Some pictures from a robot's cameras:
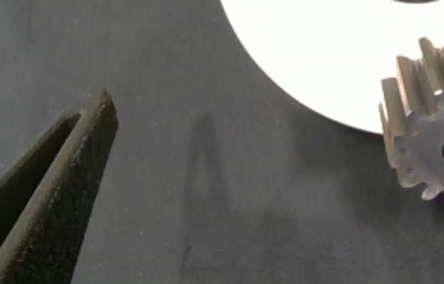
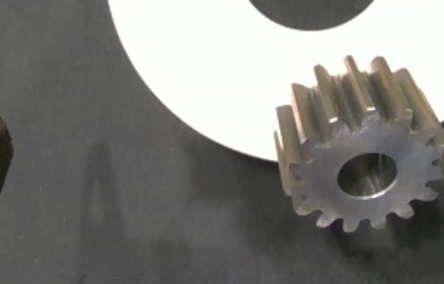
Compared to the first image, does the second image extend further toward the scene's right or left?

right

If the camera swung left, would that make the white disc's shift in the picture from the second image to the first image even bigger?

yes

